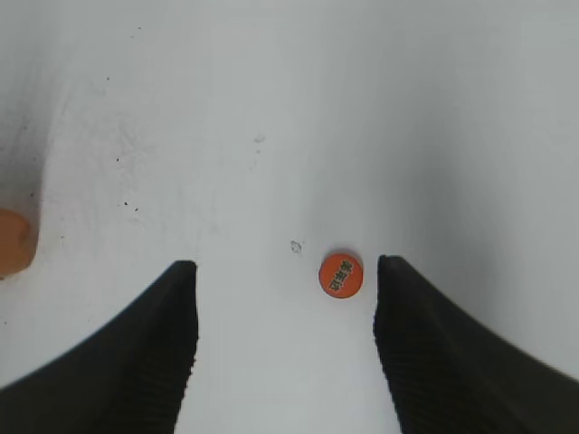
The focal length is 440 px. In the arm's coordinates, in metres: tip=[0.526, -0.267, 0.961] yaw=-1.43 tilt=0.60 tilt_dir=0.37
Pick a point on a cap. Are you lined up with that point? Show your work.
Cap: pixel (340, 274)
Spot straight below the gripper: (323, 278)
Error right in the picture ≈ 0.010 m
Error up in the picture ≈ 0.003 m
Picture right, in the arm's axes = (cos(yaw), sin(yaw)) = (cos(-1.43), sin(-1.43)) = (0.140, -0.990)
Picture up, in the arm's axes = (-sin(yaw), cos(yaw)) = (0.990, 0.140)
Move = error right × picture right + error up × picture up = 0.010 × (0.140, -0.990) + 0.003 × (0.990, 0.140) = (0.004, -0.009) m
Goal = tip + move = (0.526, -0.267) + (0.004, -0.009) = (0.530, -0.276) m
Length of the move = √(0.004² + (-0.009)²) = 0.010 m
Lined up (within 0.02 m)? 0.010 < 0.02, so yes
